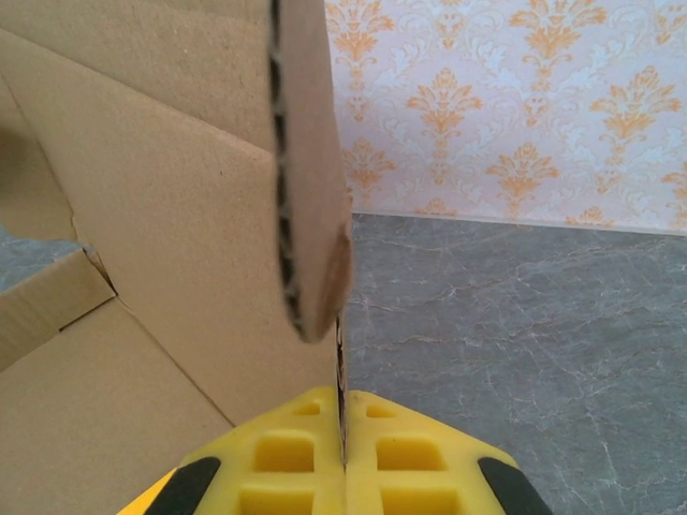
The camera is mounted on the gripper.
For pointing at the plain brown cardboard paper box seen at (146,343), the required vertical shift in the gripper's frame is down.
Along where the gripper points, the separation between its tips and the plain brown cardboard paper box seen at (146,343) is 18 cm.
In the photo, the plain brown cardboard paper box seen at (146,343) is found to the left of the gripper.
